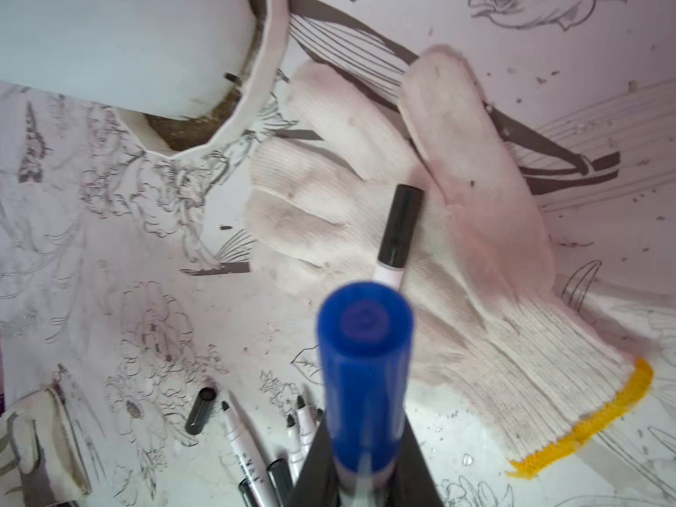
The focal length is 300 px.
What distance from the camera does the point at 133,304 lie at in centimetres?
28.9

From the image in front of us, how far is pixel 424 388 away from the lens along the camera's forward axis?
0.16 meters

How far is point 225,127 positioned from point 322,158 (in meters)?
0.06

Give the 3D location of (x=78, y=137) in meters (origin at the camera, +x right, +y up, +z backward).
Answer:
(-0.244, 0.103, -0.307)

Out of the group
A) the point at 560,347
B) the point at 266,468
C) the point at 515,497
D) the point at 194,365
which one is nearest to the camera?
the point at 560,347

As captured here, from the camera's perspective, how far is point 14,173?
0.39m

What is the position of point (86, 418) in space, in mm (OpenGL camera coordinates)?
(-275, -171, -360)

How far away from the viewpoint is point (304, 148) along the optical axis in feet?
0.57

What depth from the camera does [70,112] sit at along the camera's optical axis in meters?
0.31

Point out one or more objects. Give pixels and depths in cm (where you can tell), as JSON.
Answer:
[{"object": "black-capped pen", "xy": [397, 232], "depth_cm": 13.4}, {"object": "blue-capped pen", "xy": [364, 357]}, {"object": "cream glove", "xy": [473, 274], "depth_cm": 12.9}]

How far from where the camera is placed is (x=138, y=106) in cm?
19.2

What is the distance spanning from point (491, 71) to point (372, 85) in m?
0.06

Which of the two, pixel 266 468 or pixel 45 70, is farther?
pixel 266 468

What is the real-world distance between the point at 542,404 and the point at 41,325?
0.52 m

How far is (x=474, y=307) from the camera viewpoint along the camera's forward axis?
13.4 cm

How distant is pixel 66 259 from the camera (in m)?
0.34

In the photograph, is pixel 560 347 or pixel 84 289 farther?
pixel 84 289

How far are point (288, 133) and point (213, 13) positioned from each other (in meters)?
0.06
